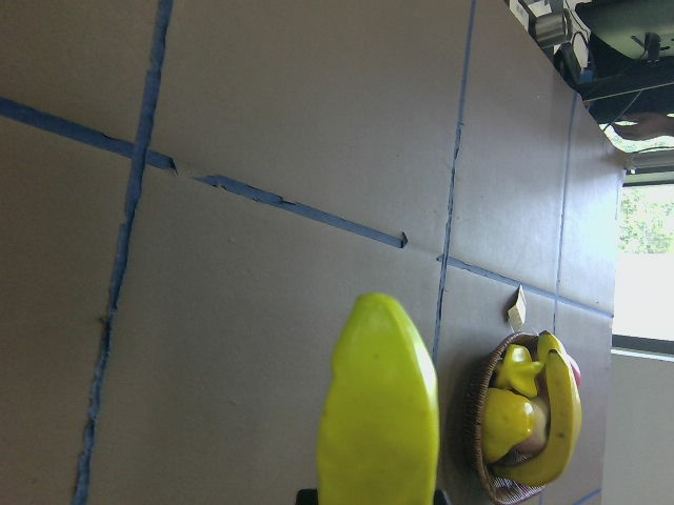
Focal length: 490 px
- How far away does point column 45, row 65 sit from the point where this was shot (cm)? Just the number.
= 28.2
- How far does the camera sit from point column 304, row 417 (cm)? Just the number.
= 43.9
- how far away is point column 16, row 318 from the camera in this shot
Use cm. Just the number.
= 27.4
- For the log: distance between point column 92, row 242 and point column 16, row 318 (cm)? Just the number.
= 5.9
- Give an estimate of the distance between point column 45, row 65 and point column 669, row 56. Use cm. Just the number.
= 121.5
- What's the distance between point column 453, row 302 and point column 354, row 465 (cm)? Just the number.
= 51.3
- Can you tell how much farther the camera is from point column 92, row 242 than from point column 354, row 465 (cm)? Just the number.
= 17.0
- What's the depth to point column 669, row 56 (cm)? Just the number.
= 105.0
